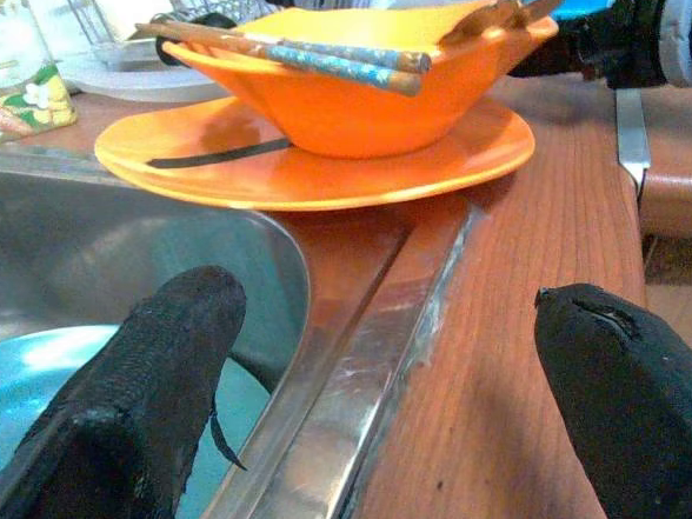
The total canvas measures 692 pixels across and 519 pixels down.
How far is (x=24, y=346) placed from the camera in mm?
294

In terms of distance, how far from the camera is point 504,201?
8.69 inches

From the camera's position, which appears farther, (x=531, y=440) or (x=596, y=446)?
(x=531, y=440)

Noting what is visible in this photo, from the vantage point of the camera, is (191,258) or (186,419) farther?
(191,258)

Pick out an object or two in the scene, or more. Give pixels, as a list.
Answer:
- bowl (353,104)

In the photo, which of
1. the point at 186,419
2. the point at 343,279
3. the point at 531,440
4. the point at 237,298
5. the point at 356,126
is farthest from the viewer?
the point at 356,126

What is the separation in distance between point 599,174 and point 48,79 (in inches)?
16.00

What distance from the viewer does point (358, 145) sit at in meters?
0.230

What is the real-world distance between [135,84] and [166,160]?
20.0 centimetres

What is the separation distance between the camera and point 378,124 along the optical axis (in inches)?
8.31

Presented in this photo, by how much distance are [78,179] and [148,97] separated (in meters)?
0.148

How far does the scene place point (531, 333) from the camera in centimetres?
15.3

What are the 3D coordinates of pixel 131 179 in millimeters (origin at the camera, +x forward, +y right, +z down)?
(217, -99, -37)

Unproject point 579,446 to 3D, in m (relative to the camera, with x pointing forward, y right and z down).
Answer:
(0.083, 0.041, 0.033)

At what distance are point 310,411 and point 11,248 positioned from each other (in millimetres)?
321

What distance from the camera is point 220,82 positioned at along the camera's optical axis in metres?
0.212

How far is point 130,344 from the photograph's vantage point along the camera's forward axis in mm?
68

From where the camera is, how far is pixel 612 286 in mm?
169
